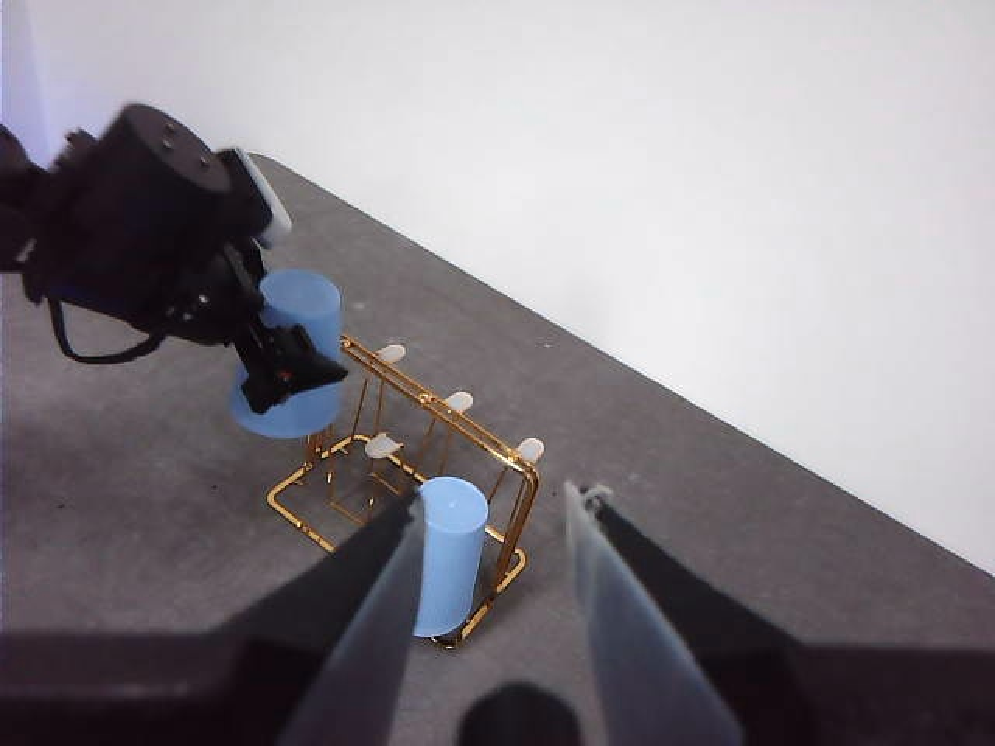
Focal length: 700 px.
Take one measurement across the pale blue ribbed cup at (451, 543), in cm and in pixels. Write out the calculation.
True span: about 12.7 cm
Edge pixels: (448, 631), (455, 477)
Span in pixels = sqrt((455 - 448)^2 + (631 - 477)^2) = 154 px
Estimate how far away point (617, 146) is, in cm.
83.6
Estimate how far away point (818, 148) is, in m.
0.728
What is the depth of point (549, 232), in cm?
93.7
